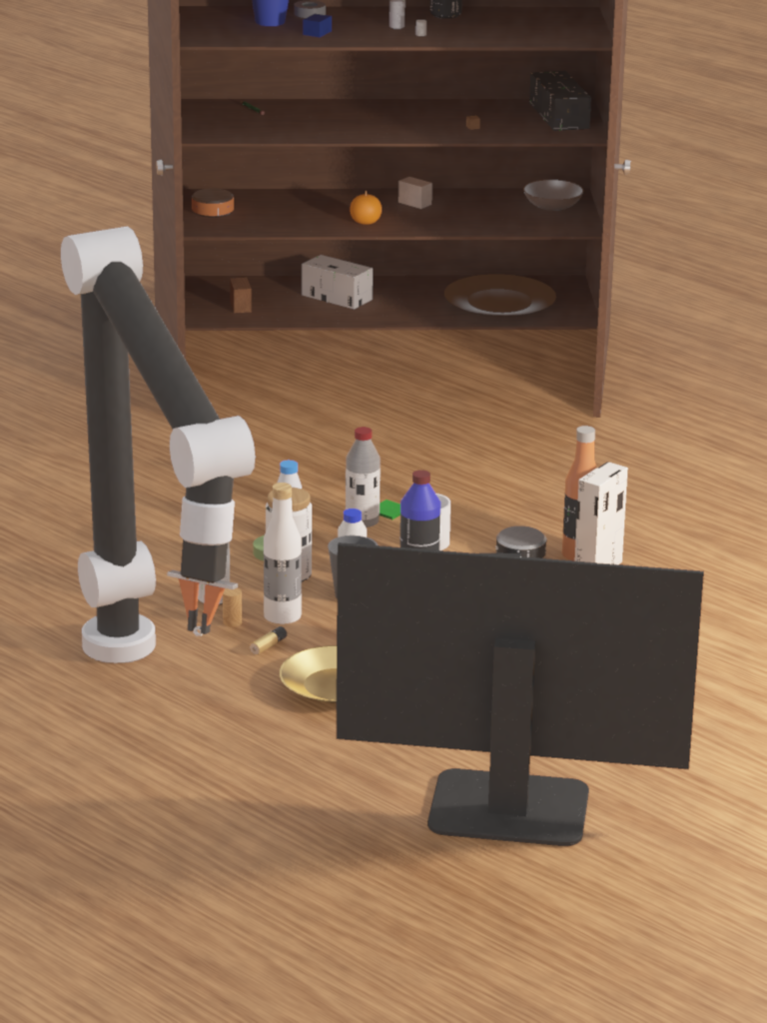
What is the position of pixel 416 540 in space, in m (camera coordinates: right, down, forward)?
(0.056, 0.049, 4.469)

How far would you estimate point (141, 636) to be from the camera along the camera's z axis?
13.852ft

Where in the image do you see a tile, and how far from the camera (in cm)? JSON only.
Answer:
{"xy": [389, 510], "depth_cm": 470.7}

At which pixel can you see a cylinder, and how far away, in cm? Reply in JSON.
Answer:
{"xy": [232, 607], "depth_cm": 431.3}

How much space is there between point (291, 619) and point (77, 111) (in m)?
2.731

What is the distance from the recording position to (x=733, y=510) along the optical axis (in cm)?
474.1

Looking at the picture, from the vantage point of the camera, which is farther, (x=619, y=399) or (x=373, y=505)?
(x=619, y=399)

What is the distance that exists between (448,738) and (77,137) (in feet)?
10.216

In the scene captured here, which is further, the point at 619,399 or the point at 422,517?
the point at 619,399

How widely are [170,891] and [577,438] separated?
120.9 cm

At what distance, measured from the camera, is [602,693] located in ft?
12.280

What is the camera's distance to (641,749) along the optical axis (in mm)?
3773

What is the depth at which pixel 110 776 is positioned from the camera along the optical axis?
12.846 ft

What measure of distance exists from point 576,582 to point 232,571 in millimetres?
975

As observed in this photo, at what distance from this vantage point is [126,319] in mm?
3921

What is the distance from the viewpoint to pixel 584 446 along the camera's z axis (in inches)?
176.22

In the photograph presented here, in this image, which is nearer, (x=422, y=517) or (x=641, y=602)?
(x=641, y=602)

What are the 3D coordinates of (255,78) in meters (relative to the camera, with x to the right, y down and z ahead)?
(-0.263, -0.888, 5.523)

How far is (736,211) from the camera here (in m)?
6.137
